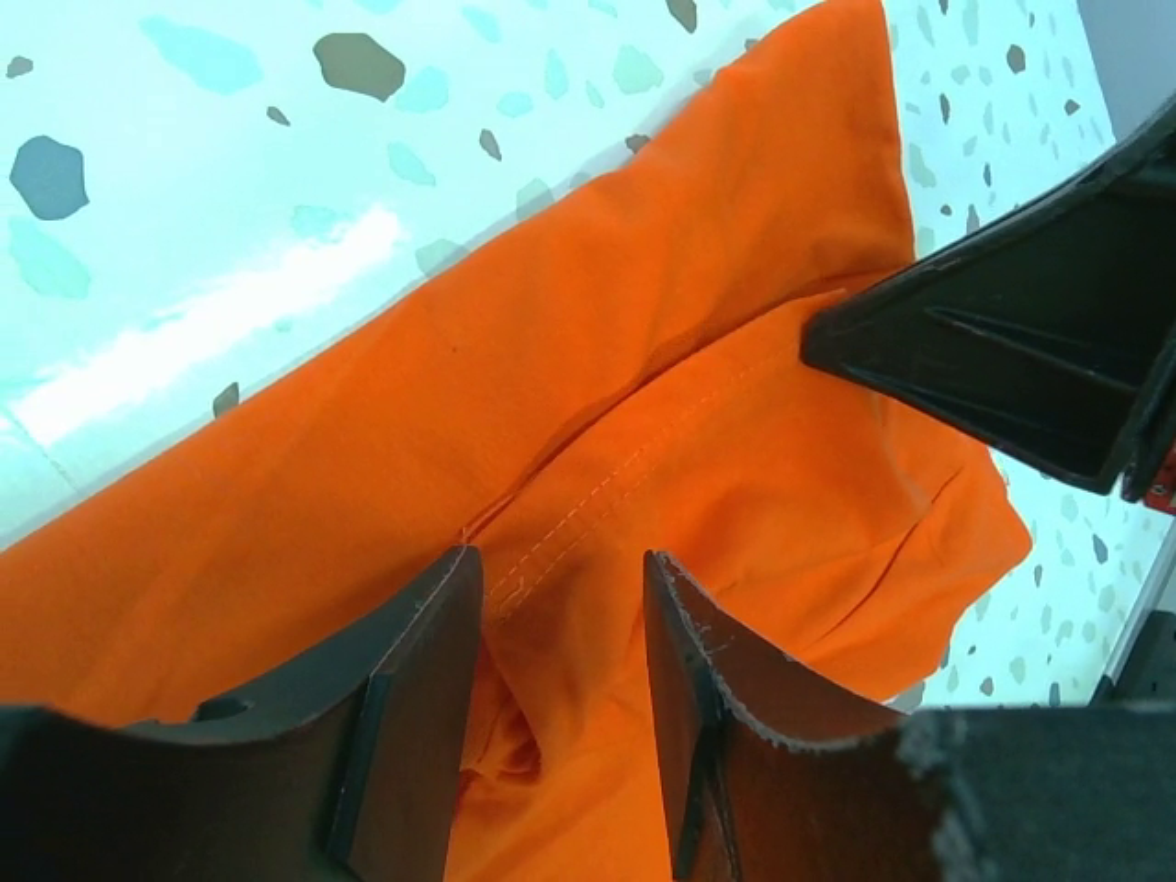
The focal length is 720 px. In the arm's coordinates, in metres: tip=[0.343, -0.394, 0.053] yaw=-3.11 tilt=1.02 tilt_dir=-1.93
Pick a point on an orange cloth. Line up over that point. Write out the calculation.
Orange cloth: pixel (585, 399)
Spot straight below the gripper: (520, 558)
Error right in the image ≈ 0.019 m
Error up in the image ≈ 0.038 m
Image right, in the arm's axes = (cos(yaw), sin(yaw)) = (cos(-3.11), sin(-3.11)) = (-1.000, -0.032)
Image up, in the arm's axes = (-sin(yaw), cos(yaw)) = (0.032, -1.000)
Move = error right * image right + error up * image up = 0.019 * (-1.000, -0.032) + 0.038 * (0.032, -1.000) = (-0.018, -0.039) m
Goal = tip + move = (0.343, -0.394) + (-0.018, -0.039) = (0.325, -0.433) m
Distance to move = sqrt((-0.018)^2 + (-0.039)^2) = 0.043 m
Lined up before moving (within 0.02 m)? 0.043 >= 0.02, so no
